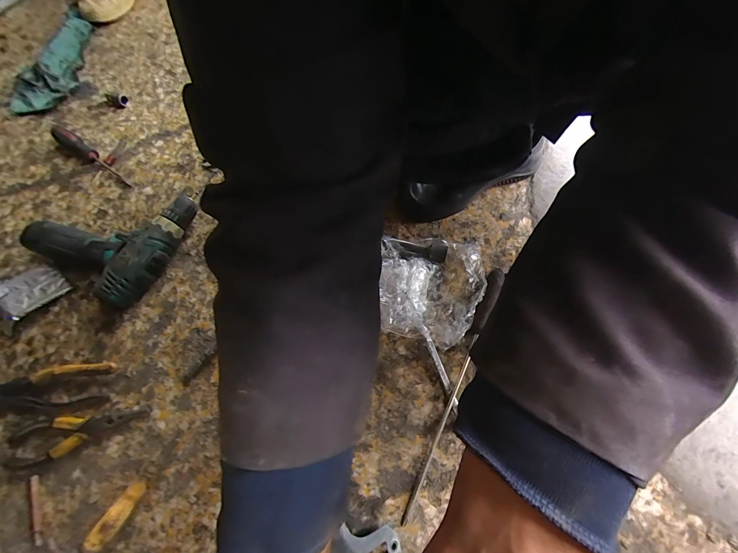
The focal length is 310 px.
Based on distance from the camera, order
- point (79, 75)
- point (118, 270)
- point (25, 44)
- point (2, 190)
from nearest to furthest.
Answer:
point (118, 270) → point (2, 190) → point (79, 75) → point (25, 44)

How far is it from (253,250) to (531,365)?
0.153 m

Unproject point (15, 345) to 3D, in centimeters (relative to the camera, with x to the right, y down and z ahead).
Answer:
(-50.0, 9.8, 44.2)

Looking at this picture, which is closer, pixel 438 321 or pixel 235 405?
pixel 235 405

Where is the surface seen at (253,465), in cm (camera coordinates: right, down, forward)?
(-5.7, 9.3, 15.4)

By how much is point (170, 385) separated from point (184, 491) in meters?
0.132

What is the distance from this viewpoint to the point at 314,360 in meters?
0.170

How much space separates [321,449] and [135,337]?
0.427 metres

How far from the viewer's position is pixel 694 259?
128 mm

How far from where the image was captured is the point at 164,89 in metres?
0.681

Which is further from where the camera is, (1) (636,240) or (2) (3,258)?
(2) (3,258)

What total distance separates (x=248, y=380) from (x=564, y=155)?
2.185 feet

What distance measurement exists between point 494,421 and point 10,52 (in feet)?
4.268

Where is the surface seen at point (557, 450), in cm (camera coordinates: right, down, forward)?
(7.9, 7.3, 13.1)

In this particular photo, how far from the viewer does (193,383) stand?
0.426 metres

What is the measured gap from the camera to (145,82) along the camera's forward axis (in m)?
0.700

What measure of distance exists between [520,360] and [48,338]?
62.3 cm

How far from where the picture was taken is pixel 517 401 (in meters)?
0.146

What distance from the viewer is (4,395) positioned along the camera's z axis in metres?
0.402

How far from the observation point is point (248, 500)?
156 millimetres

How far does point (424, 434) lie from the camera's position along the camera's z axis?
399 millimetres

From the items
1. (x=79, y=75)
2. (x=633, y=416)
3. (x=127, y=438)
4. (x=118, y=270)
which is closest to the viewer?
(x=633, y=416)
